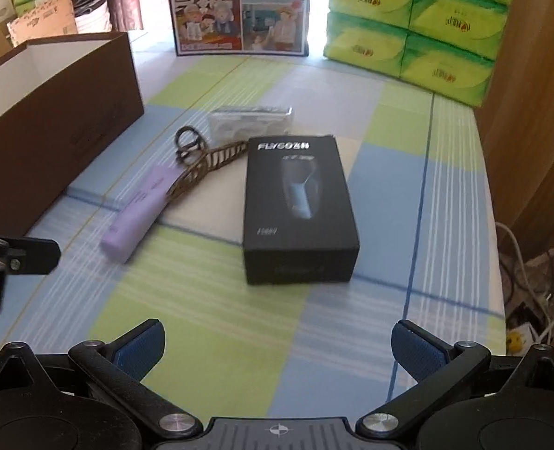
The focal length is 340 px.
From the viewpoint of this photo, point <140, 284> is 10 inches away.
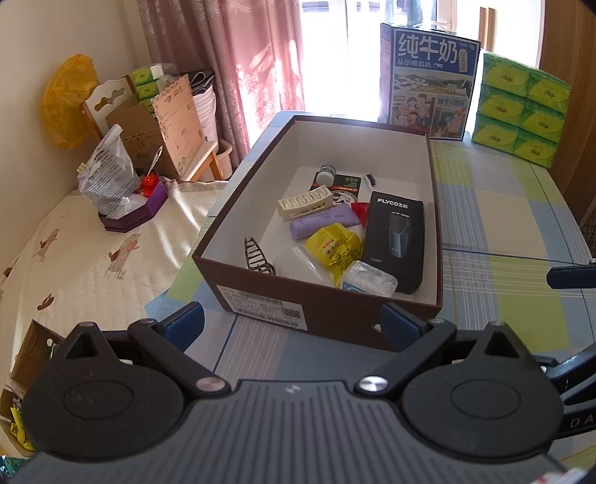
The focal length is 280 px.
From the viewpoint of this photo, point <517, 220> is 16 inches away.
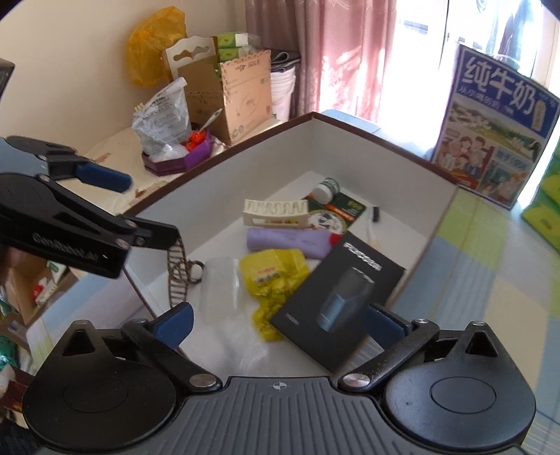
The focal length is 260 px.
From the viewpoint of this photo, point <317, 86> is 54 inches away.
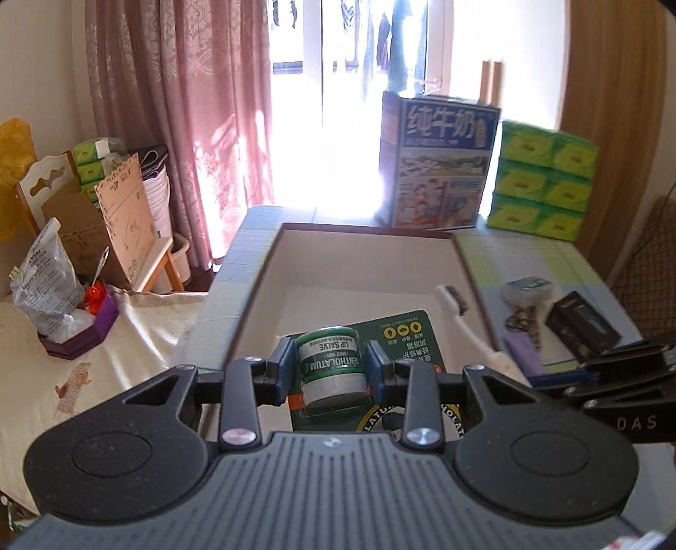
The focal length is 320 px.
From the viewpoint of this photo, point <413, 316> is 7 inches away.
